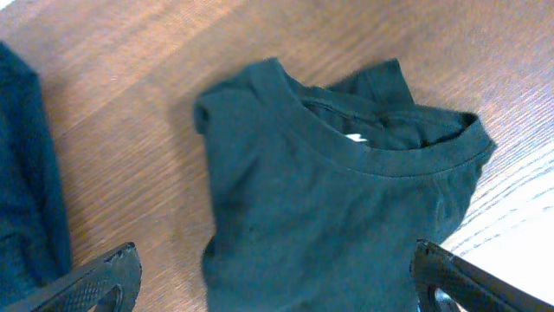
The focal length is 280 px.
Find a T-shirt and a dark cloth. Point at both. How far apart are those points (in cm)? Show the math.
T-shirt: pixel (344, 165), depth ≈ 18.0 cm
Dark cloth: pixel (35, 252), depth ≈ 19.6 cm
Offset across the image ≈ 22.2 cm
Depth offset = 19.6 - 18.0 = 1.6 cm
Total distance = √(offset across the image² + depth offset²) = √(22.2² + 1.6²) = 22.3 cm
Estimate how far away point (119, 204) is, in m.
0.23
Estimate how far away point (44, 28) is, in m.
0.26
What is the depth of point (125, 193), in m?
0.23
